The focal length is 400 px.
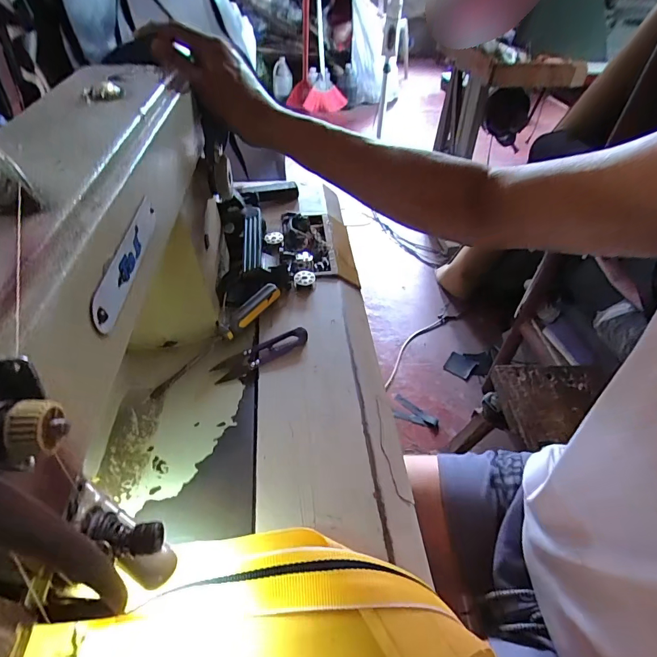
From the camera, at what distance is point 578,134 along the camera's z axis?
1.055 metres

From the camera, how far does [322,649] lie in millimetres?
236

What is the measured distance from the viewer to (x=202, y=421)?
0.346 metres

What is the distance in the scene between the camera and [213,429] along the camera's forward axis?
34.0 cm

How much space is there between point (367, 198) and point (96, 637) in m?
0.415

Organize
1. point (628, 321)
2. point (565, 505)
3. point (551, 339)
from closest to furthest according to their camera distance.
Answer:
point (565, 505), point (628, 321), point (551, 339)

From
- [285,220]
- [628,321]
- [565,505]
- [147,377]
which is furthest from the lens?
[628,321]

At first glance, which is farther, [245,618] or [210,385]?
[210,385]

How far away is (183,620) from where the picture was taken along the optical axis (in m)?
0.244

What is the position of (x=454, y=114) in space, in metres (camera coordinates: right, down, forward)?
(0.566, -0.961, 1.789)

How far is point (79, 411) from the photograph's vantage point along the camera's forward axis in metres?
0.343

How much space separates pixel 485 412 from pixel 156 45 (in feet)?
2.670

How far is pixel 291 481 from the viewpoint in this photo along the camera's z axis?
30.9 cm

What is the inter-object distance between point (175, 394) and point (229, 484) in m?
0.104

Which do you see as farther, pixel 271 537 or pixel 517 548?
pixel 517 548

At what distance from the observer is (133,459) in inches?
12.60

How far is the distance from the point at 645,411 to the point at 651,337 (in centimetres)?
4.8

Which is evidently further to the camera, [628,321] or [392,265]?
[392,265]

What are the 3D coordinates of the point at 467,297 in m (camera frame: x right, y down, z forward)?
(0.575, -0.130, 1.640)

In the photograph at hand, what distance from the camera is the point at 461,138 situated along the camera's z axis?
5.749 ft

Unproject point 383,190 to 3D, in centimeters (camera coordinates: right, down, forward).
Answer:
(5.8, -14.5, 41.9)

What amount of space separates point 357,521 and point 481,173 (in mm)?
331

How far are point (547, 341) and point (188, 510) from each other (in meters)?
0.987
